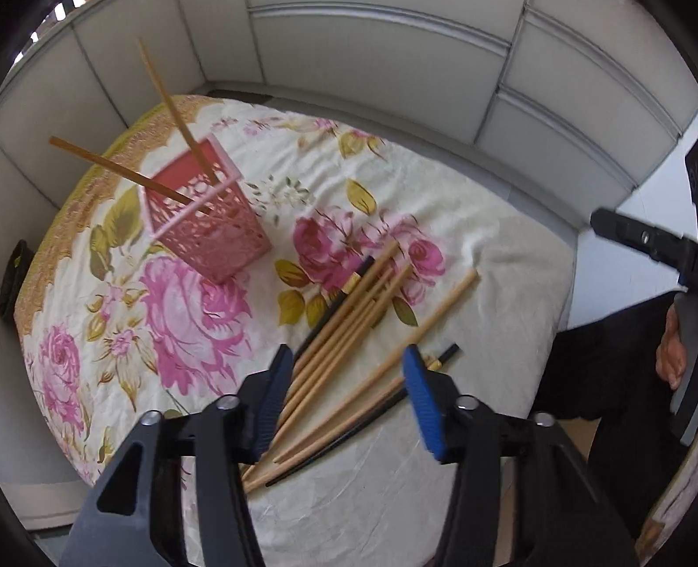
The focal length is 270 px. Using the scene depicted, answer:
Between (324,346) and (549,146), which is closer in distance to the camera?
(324,346)

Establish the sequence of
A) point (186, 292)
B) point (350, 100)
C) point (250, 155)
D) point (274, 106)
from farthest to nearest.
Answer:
point (274, 106) > point (350, 100) > point (250, 155) > point (186, 292)

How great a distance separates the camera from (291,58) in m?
0.603

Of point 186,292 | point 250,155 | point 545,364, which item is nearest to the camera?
point 545,364

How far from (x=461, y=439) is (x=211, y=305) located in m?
0.234

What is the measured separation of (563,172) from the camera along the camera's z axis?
478 mm

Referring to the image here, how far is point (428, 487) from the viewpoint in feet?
0.551

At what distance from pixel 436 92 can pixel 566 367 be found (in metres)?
0.644

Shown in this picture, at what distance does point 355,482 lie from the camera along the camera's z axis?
17.4cm

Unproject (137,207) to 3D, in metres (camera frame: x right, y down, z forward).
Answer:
(-0.294, -0.106, 0.279)

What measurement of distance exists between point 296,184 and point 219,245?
120mm

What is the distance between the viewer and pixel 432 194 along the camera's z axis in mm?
264

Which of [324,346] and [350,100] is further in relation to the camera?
[350,100]

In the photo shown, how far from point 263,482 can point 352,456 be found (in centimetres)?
8.0

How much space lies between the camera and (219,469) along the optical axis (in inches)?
1.86

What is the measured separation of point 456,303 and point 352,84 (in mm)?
712

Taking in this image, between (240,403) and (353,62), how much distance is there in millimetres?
787

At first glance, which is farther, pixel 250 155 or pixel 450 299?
pixel 250 155

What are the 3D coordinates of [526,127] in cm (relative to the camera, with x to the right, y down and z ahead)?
(41.5, -36.8, 45.3)

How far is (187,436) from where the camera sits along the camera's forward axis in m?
0.062

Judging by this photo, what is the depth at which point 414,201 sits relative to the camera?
26.2 cm

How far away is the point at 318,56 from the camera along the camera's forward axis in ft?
1.859

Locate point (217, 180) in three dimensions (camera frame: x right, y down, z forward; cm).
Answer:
(-10.4, -8.1, 18.4)
